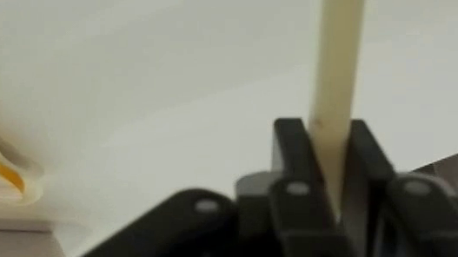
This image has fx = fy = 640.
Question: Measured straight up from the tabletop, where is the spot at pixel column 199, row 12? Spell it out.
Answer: zero inches

